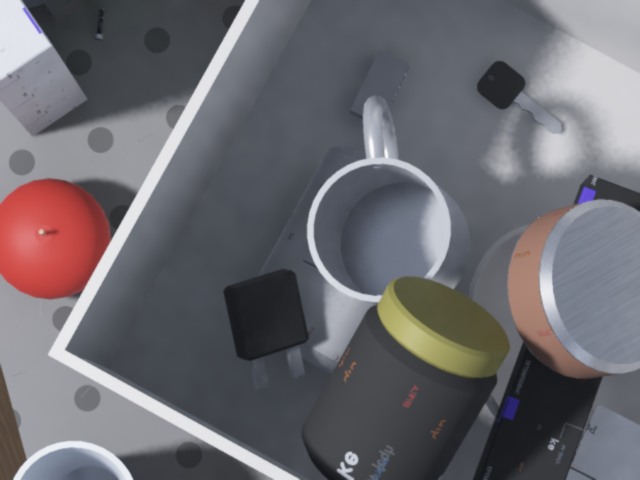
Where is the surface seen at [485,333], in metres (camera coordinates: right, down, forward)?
(0.079, 0.044, 1.108)

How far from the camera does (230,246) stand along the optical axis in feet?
4.290

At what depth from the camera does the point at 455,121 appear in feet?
4.311

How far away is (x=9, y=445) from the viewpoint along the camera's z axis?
2177 millimetres

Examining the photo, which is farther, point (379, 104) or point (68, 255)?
point (68, 255)

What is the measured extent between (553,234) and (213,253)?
257 mm

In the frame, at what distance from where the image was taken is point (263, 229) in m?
1.308

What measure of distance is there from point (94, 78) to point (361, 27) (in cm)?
15.4

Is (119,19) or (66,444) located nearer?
(66,444)

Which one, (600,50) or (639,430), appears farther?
(600,50)

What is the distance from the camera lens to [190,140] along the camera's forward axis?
1129 mm

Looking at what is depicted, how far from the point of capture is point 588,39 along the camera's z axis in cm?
130.3

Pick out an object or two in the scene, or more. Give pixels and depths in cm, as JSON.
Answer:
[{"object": "plug", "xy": [267, 321], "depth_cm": 120.3}, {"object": "jar", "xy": [406, 385], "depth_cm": 108.7}]

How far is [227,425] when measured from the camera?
1298mm

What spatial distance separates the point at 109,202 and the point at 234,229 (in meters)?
0.072

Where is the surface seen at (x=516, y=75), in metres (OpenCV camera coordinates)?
(0.110, -0.092, 1.313)

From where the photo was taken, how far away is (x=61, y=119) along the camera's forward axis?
131.7cm

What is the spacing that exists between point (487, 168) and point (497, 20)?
0.084 metres
